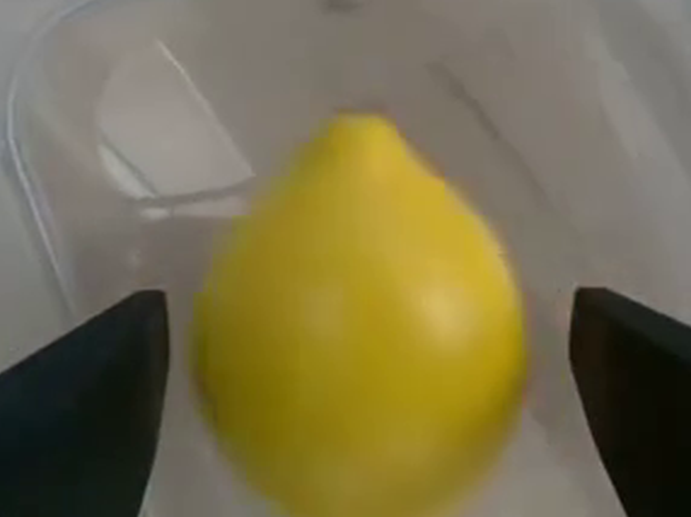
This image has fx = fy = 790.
1. Keeping the tupperware visible while masking the lemon, from which side of the image should a card slide in: right or left?
(A) right (B) left
B
2. Once the image is turned upside down by a half-turn rotation, is the tupperware on the left or right of the lemon?
(A) left (B) right
A
3. If a horizontal line swept down the image from its top edge, which would it touch first, the lemon or the tupperware?
(A) the lemon (B) the tupperware
B
